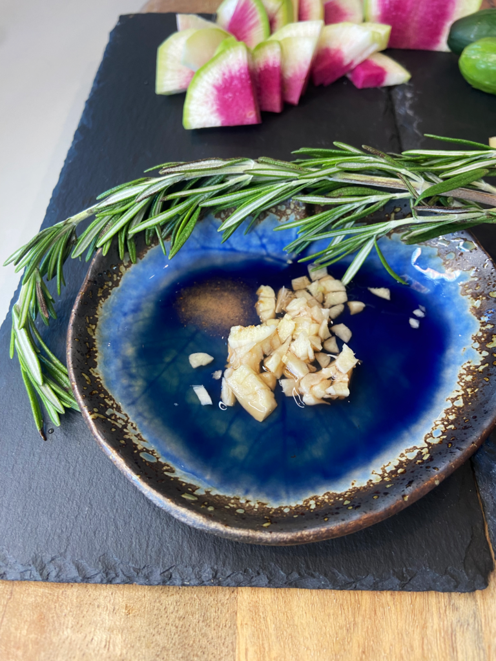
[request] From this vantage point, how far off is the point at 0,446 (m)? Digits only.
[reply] 0.236
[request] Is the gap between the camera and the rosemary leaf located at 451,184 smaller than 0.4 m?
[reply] Yes
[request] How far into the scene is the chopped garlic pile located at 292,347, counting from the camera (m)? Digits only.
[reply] 0.232
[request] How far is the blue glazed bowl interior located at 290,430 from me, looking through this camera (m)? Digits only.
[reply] 0.221
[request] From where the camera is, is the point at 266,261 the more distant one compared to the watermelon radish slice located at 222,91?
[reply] No
